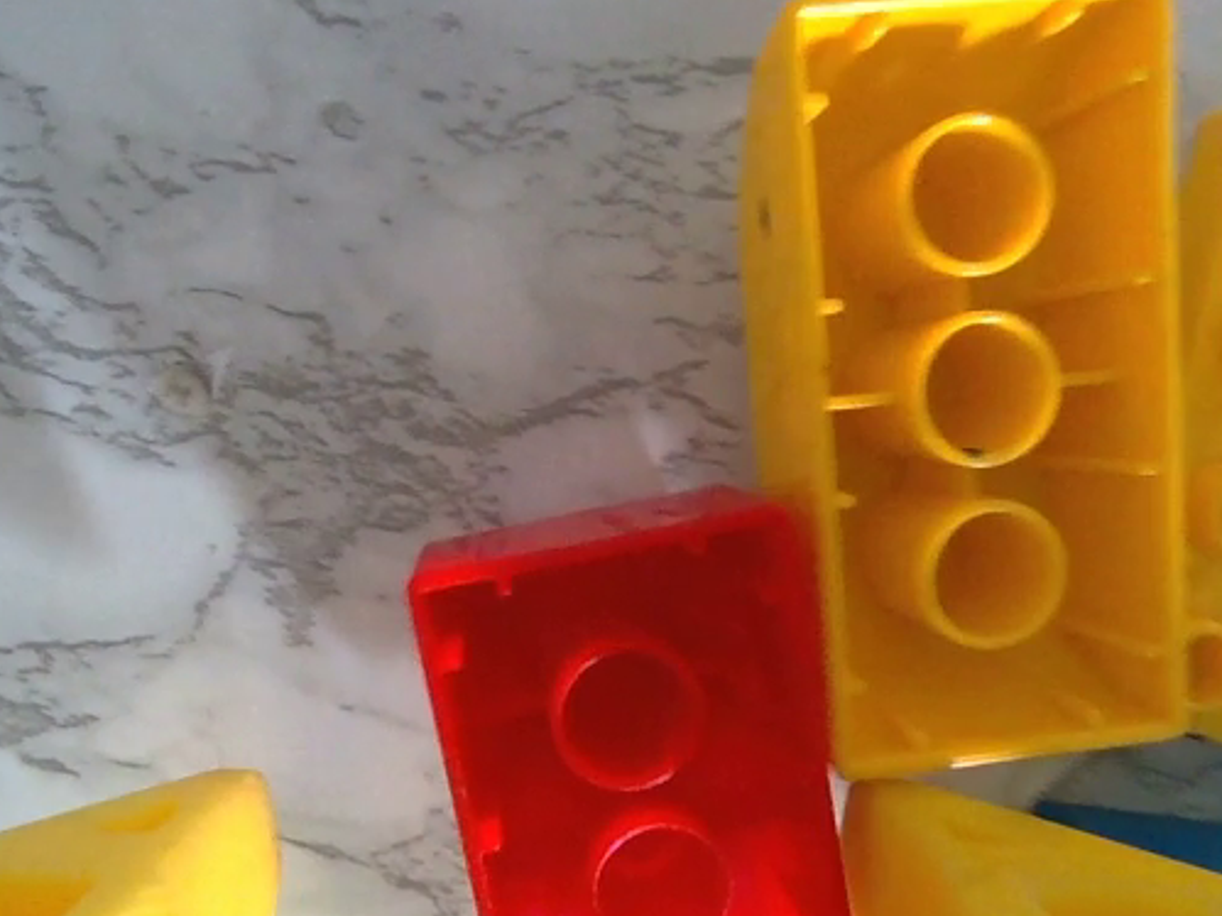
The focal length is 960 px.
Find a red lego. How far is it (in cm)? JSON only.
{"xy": [625, 667], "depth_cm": 8.2}
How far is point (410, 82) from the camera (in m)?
0.094
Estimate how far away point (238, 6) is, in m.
0.092
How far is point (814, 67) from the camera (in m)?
0.078
